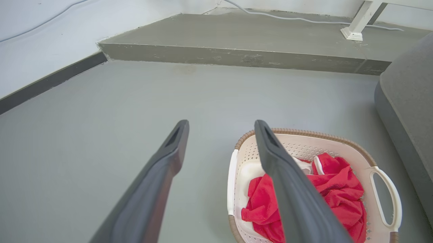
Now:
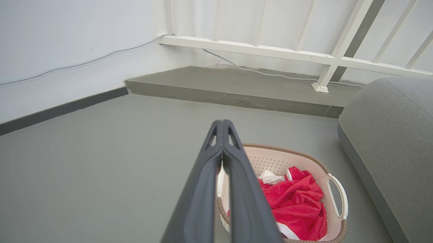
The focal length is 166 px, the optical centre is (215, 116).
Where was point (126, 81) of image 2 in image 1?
[99, 45]
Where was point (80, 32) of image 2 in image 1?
out of view
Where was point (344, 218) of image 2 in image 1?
[395, 231]
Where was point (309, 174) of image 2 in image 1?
[346, 165]
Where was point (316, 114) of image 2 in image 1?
[345, 70]
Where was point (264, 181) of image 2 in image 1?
hidden
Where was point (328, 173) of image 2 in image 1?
[375, 166]
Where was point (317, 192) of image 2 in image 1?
[356, 189]
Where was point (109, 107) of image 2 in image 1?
[86, 82]
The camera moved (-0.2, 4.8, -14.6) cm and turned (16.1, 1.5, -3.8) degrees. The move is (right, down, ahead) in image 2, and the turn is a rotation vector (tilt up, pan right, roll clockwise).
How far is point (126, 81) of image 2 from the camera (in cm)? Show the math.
Same point in image 1: (99, 45)
Lens distortion: small
With the camera's turn undone = (99, 45) rotated by (-16.1, -1.5, 3.8) degrees = (105, 88)
Disparity in x = 105 - 126 = -21 px
Pixels from centre = 105 - 215 = -110 px
Depth = (focal length * move right - pixels from centre * move ahead) / disparity = (166 * (-0.2) - (-110) * (-14.6)) / (-21) = (-33.2 - 1606) / (-21) = -1639.2 / (-21) = 78.1 cm
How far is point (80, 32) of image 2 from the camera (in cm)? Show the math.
Same point in image 1: out of view, so can't triangulate
Estimated depth ~ 56.8 cm
